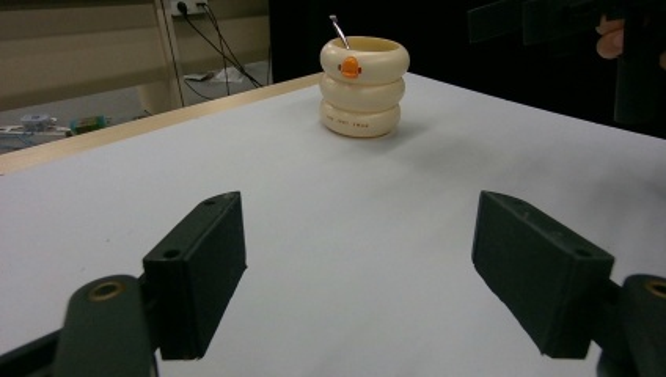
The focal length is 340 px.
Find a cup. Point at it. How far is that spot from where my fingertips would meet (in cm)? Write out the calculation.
Where the fingertips would meet: at (362, 211), depth ≈ 11.4 cm
Cup: at (362, 82), depth ≈ 36.9 cm
Forward = object depth − fingertip depth = 36.9 − 11.4 = 25.5 cm
Right of the fingertips ≈ 2.2 cm
Down from the fingertips ≈ -12.3 cm
Straight-line distance = √(forward² + right² + down²) = √(25.5² + 2.2² + (-12.3)²) = 28.4 cm
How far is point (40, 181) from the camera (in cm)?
31.4
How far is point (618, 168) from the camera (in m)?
0.385
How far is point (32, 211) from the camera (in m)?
0.279
